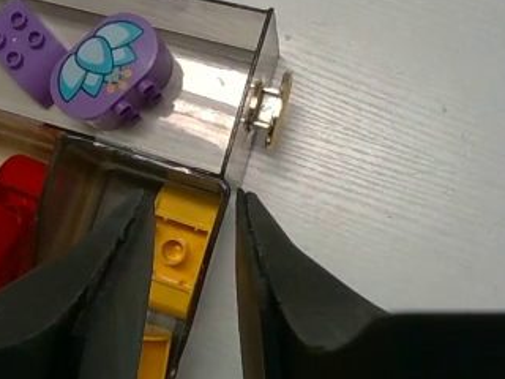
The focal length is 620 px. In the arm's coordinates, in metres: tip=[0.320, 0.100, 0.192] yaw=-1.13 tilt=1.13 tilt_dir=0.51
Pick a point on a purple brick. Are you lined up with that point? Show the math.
Purple brick: pixel (14, 45)
Spot straight below the gripper: (257, 249)
Error right in the image ~ -0.130 m
Error up in the image ~ 0.110 m
Image right, in the arm's axes = (cos(yaw), sin(yaw)) = (cos(-1.13), sin(-1.13)) = (0.427, -0.904)
Image up, in the arm's axes = (-sin(yaw), cos(yaw)) = (0.904, 0.427)
Move = error right * image right + error up * image up = -0.130 * (0.427, -0.904) + 0.110 * (0.904, 0.427) = (0.044, 0.164) m
Target = tip + move = (0.320, 0.100) + (0.044, 0.164) = (0.364, 0.264) m
Distance to move = sqrt(0.044**2 + 0.164**2) = 0.170 m
Lined up (within 0.02 m)? 0.170 >= 0.02, so no
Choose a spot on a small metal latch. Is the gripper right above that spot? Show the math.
Small metal latch: pixel (267, 106)
Spot straight below the gripper: (257, 249)
Error right in the image ~ 0.009 m
Error up in the image ~ 0.066 m
Image right, in the arm's axes = (cos(yaw), sin(yaw)) = (cos(-1.13), sin(-1.13)) = (0.427, -0.904)
Image up, in the arm's axes = (-sin(yaw), cos(yaw)) = (0.904, 0.427)
Move = error right * image right + error up * image up = 0.009 * (0.427, -0.904) + 0.066 * (0.904, 0.427) = (0.064, 0.020) m
Target = tip + move = (0.320, 0.100) + (0.064, 0.020) = (0.384, 0.120) m
Distance to move = sqrt(0.064**2 + 0.020**2) = 0.067 m
Lined up (within 0.02 m)? 0.067 >= 0.02, so no
